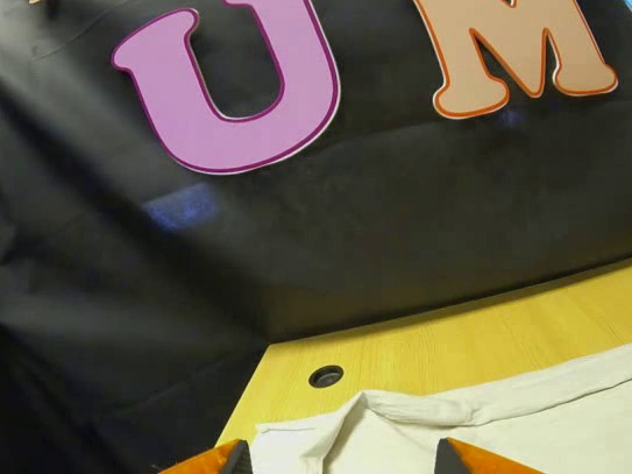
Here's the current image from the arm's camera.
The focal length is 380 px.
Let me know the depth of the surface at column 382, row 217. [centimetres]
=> 50.4 cm
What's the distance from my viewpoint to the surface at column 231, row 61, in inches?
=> 17.2 in
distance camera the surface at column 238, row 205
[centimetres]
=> 51.5 cm
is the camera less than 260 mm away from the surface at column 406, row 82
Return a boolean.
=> false
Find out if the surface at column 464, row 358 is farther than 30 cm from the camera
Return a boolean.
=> true
